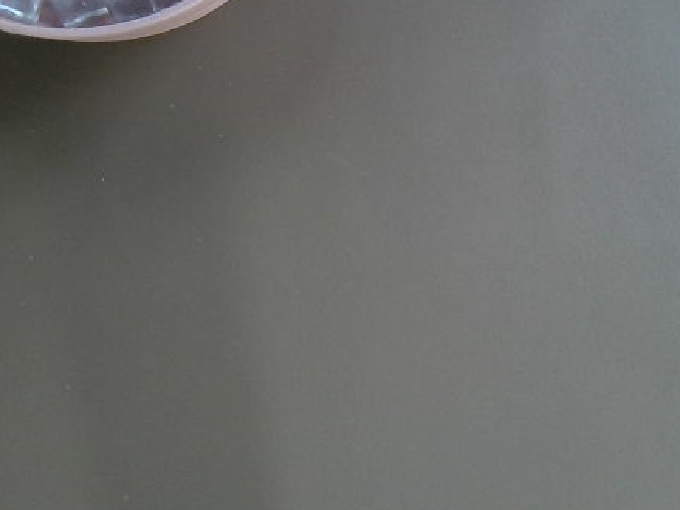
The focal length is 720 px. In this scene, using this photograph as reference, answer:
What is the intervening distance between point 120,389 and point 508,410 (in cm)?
20.3

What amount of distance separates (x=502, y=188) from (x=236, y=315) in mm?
153

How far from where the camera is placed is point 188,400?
1.240 feet

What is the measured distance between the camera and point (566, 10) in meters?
0.363

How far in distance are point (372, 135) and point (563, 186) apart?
10.3 cm

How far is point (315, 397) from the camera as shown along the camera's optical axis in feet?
1.237

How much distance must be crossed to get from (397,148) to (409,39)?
56 mm

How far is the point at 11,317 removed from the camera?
1.236ft

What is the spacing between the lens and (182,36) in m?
0.367

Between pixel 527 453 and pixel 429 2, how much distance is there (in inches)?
9.48

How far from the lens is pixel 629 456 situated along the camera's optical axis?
376 mm

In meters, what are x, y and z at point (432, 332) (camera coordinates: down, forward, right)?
(0.040, 0.374, 0.049)

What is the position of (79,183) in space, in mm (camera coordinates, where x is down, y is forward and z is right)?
(-37, 372, -133)

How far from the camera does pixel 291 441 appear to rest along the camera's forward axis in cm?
37.9

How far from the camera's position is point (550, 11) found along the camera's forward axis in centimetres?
36.3

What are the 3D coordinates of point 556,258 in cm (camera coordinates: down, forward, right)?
(0.2, 37.1, 11.3)

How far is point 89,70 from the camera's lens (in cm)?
36.9

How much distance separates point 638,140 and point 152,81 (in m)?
0.254
